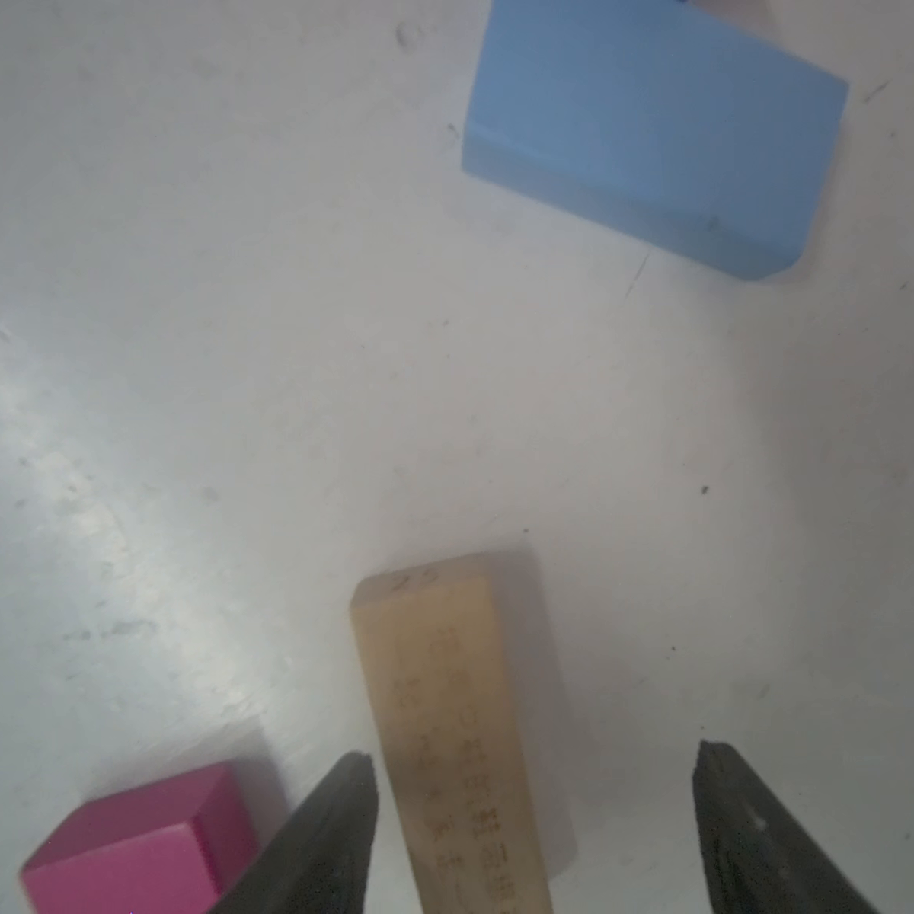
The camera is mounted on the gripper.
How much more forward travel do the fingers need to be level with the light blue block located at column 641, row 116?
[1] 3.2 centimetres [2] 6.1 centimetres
1
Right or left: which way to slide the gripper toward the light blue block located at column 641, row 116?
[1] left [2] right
2
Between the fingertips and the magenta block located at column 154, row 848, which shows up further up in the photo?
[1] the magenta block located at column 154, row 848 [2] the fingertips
2
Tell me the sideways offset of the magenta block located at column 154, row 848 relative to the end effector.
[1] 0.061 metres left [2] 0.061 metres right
1
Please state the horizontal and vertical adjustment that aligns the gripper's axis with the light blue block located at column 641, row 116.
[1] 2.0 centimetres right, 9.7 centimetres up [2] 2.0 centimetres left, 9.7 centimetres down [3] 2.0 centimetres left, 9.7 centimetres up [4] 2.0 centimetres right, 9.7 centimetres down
1
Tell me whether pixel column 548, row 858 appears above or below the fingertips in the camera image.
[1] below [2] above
1
